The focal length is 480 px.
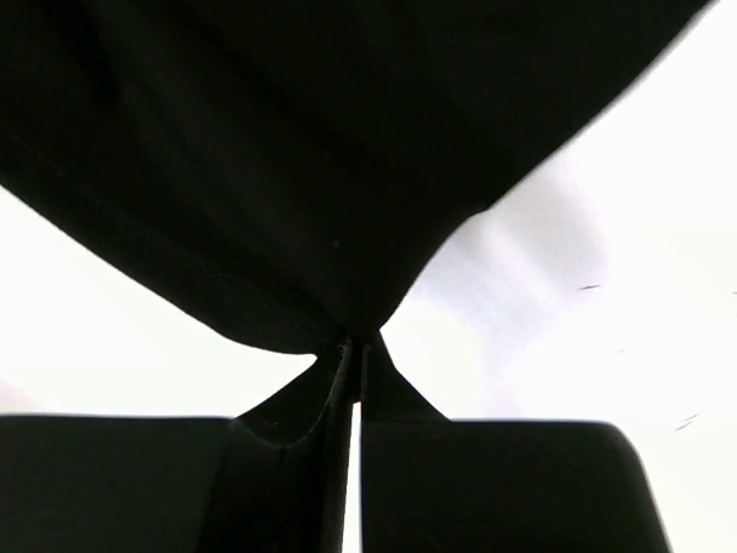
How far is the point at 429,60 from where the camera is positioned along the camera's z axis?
0.20 meters

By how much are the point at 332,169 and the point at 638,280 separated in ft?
0.55

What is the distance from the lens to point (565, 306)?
252mm

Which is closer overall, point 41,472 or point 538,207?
point 41,472

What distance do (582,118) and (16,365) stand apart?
0.34 m

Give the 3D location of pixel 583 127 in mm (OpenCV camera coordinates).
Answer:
(97, -67, 211)

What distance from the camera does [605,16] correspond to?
7.45 inches

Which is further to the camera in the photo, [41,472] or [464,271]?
[464,271]

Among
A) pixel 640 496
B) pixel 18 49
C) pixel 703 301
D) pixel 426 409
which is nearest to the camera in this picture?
pixel 640 496

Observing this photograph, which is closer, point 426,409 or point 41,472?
point 41,472

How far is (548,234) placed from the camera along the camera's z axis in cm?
23.4

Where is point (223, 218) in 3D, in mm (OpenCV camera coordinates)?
(-67, -27, 220)

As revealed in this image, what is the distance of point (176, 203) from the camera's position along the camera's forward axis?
0.22 meters

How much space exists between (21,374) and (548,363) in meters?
0.32

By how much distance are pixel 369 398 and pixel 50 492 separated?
0.06m

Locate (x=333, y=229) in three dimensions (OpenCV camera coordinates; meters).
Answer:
(-0.016, -0.021, 0.216)

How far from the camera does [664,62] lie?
0.645 ft

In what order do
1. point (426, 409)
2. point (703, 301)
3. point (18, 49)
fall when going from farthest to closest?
point (703, 301) > point (18, 49) > point (426, 409)

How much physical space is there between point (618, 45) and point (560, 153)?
0.159ft

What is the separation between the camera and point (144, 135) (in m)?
0.21

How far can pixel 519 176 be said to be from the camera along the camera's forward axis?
0.22 metres

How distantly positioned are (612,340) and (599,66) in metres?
0.14

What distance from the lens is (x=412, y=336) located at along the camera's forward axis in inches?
10.44
